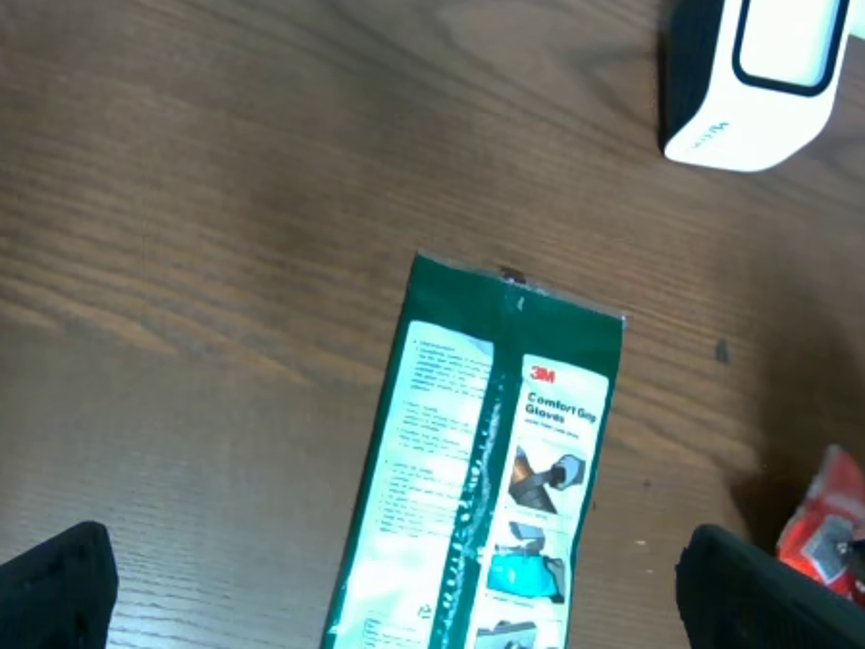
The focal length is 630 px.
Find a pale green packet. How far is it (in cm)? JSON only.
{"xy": [453, 590], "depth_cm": 34.1}
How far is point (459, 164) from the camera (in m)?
0.394
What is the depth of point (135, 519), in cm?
32.3
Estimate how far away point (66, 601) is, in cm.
8.2
